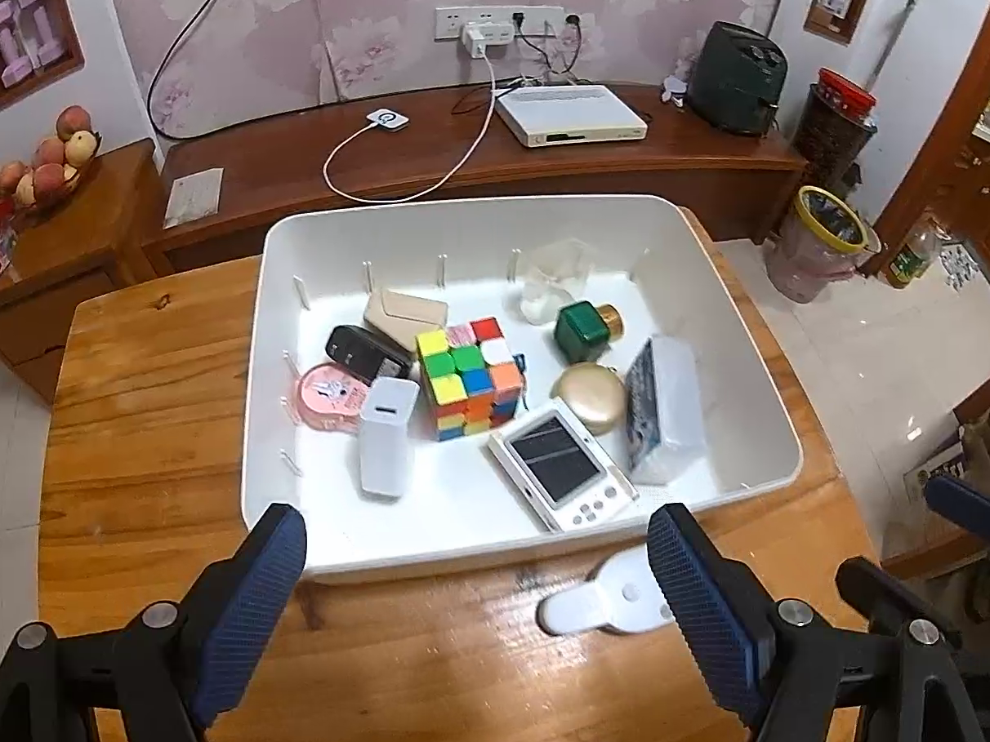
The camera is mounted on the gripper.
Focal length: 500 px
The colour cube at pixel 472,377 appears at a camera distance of 30.0 cm.
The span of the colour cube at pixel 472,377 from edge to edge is 5.7 cm.
